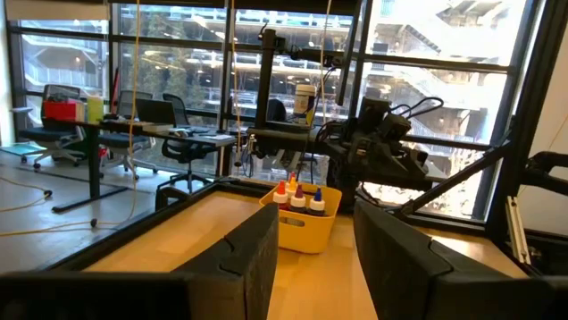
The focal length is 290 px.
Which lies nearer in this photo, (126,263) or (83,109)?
(126,263)

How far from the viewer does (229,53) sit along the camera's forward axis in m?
3.33

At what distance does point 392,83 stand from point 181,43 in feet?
7.99

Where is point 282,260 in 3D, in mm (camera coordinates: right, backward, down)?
(-2, -490, 171)

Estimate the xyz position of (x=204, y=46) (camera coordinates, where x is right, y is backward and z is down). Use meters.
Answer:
(-0.929, -3.367, -1.322)

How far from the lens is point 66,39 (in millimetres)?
3655

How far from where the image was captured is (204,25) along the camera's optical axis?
3.33 metres

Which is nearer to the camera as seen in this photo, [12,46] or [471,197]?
[471,197]

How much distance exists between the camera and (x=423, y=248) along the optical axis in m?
0.07

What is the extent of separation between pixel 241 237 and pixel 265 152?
3.680ft

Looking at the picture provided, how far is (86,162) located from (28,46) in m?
1.69

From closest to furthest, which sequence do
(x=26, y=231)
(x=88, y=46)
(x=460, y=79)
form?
(x=26, y=231) < (x=460, y=79) < (x=88, y=46)

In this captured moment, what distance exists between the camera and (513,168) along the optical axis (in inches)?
25.19

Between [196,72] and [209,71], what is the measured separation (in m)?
0.17

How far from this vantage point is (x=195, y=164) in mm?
3501

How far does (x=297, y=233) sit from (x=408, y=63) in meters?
2.93

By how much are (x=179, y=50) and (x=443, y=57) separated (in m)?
2.89

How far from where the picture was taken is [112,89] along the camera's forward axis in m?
3.60

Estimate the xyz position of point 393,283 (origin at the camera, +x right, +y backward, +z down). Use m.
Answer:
(0.028, -0.073, 0.031)

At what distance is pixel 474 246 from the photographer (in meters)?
0.63

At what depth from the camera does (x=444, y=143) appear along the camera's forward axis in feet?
9.85

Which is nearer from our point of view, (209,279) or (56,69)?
(209,279)

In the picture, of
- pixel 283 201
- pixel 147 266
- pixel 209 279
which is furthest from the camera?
pixel 283 201
